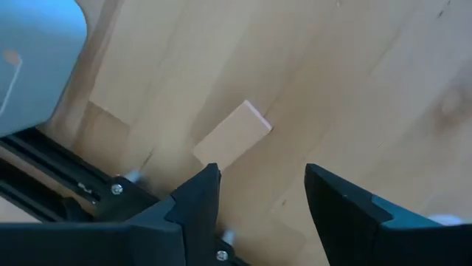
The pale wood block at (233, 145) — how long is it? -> About 0.065 m.
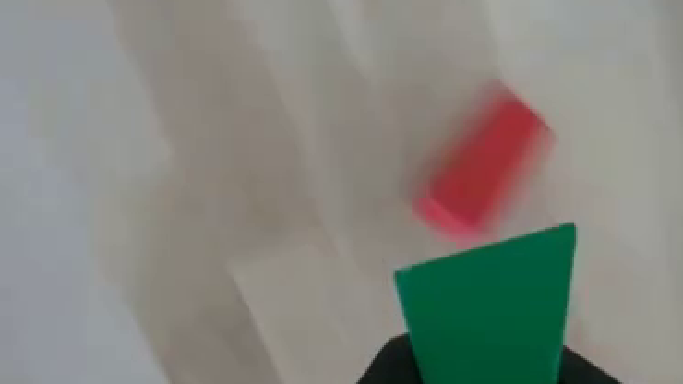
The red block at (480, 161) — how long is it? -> About 0.066 m.
